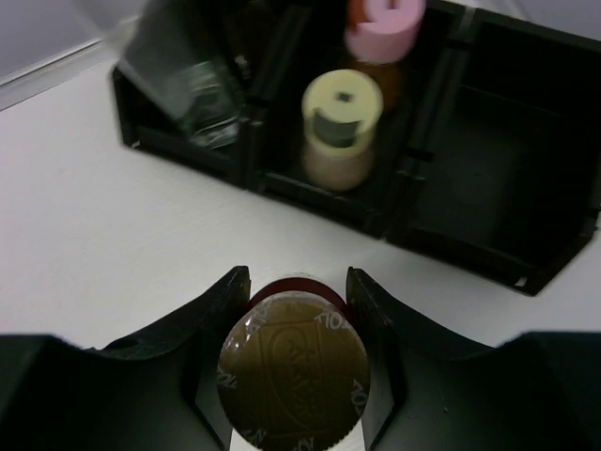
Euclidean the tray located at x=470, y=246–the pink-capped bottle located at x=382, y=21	0.168 metres
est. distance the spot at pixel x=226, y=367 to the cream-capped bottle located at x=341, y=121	0.182 metres
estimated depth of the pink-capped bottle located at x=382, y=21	0.239 metres
